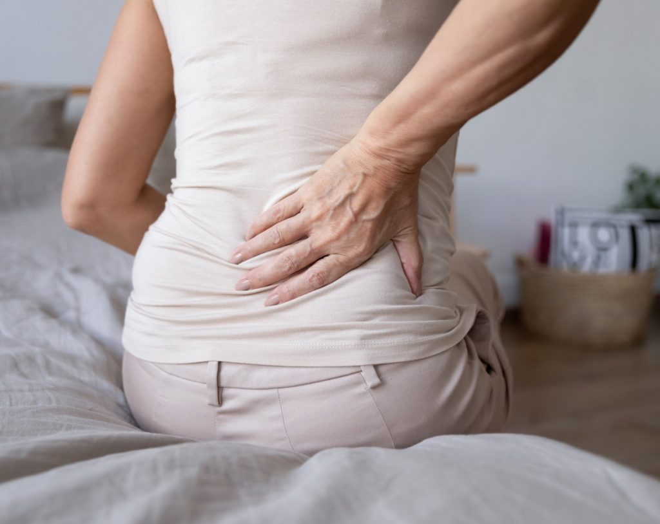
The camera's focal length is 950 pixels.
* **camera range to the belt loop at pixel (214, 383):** 95.2 cm.
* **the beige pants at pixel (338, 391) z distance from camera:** 93.0 cm.
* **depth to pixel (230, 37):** 99.6 cm.
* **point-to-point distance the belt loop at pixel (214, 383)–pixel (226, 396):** 2.0 cm.
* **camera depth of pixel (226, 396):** 96.0 cm.
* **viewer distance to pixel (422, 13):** 99.2 cm.
